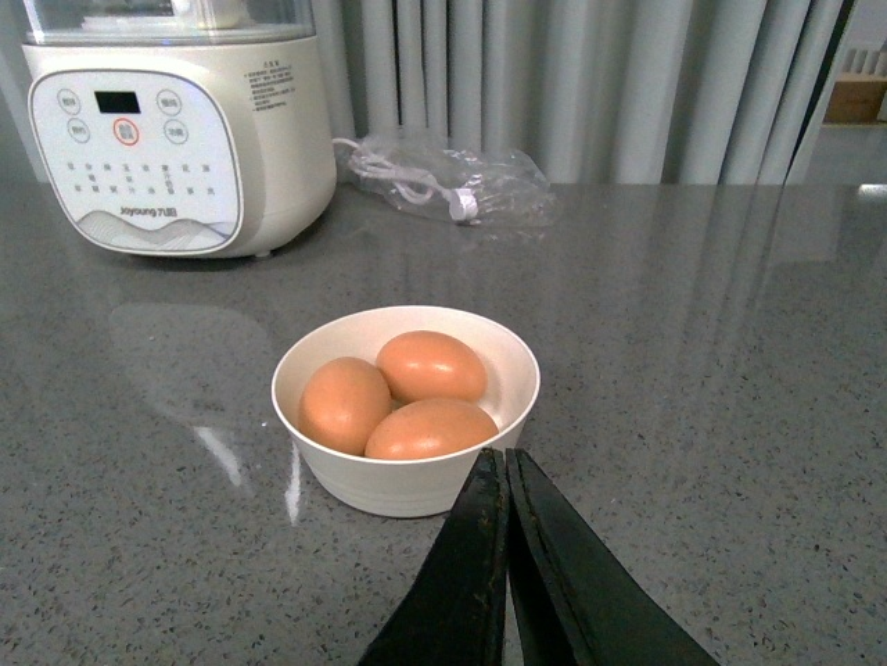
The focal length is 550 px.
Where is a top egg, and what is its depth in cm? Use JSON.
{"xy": [423, 364], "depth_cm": 26.7}
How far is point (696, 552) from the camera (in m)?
0.218
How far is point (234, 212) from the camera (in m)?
0.410
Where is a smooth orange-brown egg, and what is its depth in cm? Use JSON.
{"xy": [435, 426], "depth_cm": 21.8}
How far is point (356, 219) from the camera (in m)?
0.563
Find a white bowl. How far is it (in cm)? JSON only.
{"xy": [402, 489], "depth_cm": 21.0}
